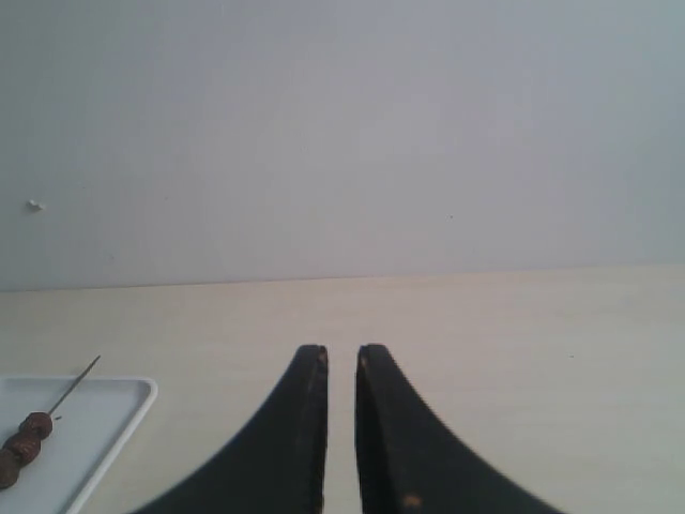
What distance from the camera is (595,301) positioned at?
0.599 m

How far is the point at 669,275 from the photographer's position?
25.37 inches

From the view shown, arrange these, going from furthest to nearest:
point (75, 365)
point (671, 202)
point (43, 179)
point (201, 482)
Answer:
point (43, 179) > point (671, 202) > point (75, 365) > point (201, 482)

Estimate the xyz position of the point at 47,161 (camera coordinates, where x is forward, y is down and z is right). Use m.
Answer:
(0.693, -0.097, -0.381)

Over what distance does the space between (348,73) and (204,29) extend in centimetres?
16.9

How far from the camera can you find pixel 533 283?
0.654 m

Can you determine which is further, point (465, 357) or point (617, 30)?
point (617, 30)

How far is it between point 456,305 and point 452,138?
0.197 m

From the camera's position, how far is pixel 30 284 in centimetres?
75.8

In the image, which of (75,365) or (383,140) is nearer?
(75,365)

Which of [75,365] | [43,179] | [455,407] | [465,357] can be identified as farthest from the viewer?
[43,179]

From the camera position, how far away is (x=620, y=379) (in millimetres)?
465

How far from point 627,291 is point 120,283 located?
25.78 inches

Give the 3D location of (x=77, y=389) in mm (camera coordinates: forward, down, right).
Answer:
(515, 148, -254)

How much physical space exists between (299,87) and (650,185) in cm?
42.8

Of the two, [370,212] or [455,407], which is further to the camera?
[370,212]

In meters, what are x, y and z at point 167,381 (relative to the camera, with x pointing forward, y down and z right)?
(0.520, 0.143, -0.169)

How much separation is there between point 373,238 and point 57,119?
1.394 feet

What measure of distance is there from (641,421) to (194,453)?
0.353 m

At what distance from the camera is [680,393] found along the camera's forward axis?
0.442 m

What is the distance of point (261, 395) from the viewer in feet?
1.598

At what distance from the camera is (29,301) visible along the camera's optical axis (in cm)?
72.1

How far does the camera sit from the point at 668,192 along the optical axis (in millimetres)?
627
